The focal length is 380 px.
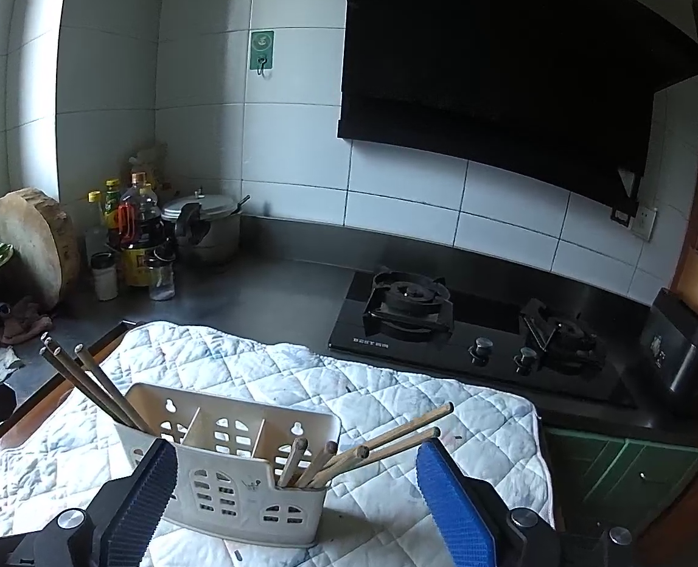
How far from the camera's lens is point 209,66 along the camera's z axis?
978 mm

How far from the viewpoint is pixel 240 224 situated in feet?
3.693

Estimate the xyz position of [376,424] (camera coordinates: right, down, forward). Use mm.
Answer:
(42, 194, 498)

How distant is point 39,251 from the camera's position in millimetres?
600

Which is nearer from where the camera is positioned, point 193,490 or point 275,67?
point 193,490

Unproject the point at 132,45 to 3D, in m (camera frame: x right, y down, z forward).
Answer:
(-0.603, -0.772, 0.838)

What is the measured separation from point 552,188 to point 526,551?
1.124 metres

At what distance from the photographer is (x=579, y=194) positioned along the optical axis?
95.7cm

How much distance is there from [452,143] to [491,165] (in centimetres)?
11.6

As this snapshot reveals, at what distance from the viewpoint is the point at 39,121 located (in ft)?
2.132

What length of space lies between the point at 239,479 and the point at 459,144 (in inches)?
36.54

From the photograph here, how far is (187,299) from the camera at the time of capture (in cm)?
82.1

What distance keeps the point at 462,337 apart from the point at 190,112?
103.2 cm

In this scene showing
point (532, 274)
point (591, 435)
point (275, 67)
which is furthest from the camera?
point (532, 274)

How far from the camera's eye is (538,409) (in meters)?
0.627

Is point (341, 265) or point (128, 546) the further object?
point (341, 265)

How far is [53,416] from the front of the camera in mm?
394

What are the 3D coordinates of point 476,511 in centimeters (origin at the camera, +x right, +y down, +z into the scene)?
(3.6, 5.8, 8.2)

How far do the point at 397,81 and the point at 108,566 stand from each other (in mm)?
1023

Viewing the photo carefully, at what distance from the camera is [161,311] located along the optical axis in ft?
2.464

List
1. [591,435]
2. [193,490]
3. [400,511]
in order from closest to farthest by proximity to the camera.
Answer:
[193,490]
[400,511]
[591,435]

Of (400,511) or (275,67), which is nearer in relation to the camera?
(400,511)

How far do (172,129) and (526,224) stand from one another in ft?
3.721
